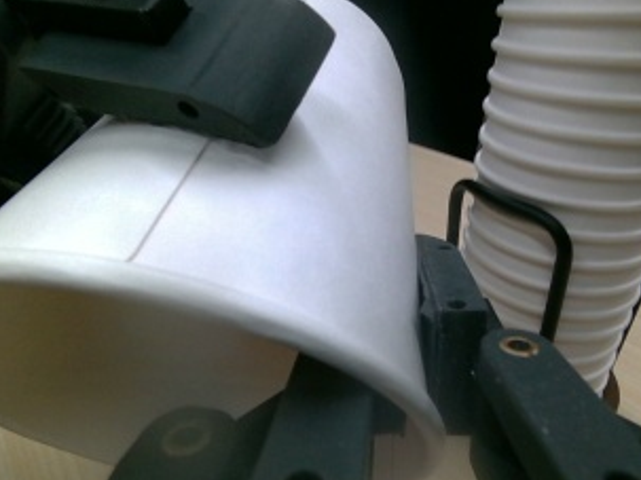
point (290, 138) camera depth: 8 centimeters
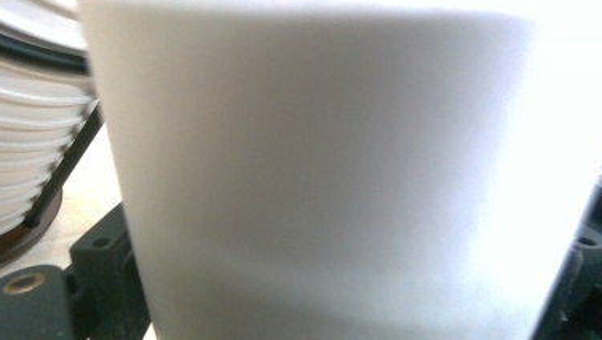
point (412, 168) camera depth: 4 centimeters
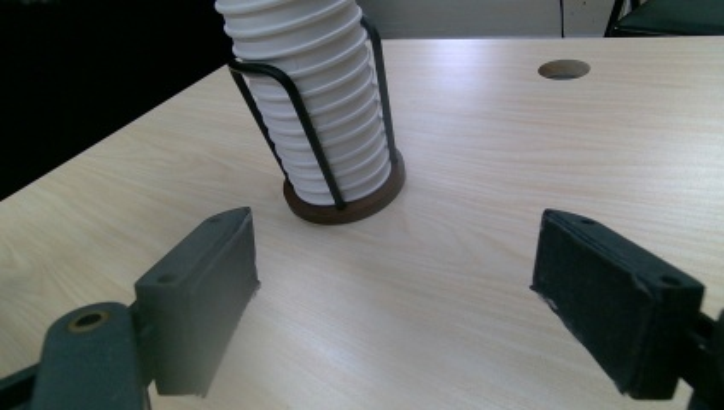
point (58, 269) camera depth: 33 centimeters
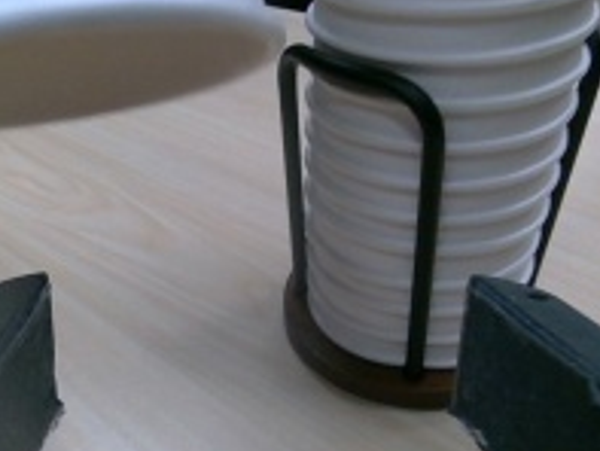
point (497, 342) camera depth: 9 centimeters
